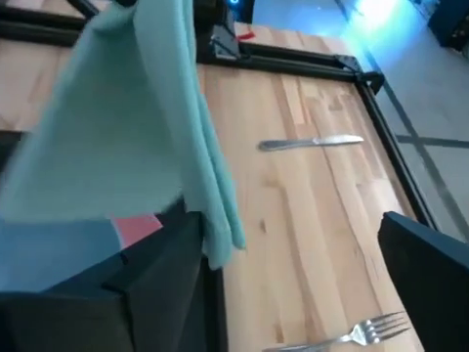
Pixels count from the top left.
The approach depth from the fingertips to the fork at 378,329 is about 22.3 cm.
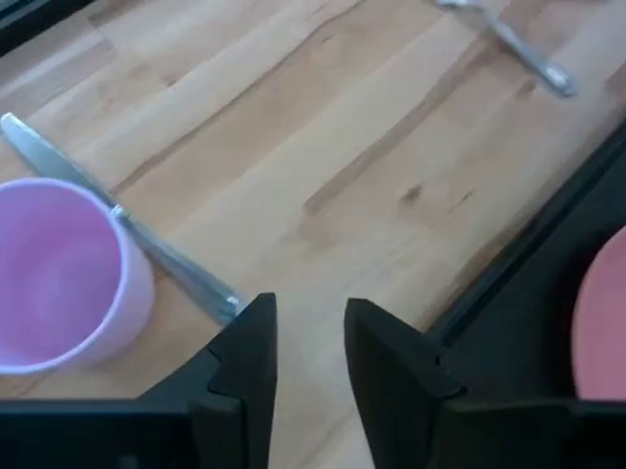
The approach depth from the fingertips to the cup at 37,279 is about 14.0 cm.
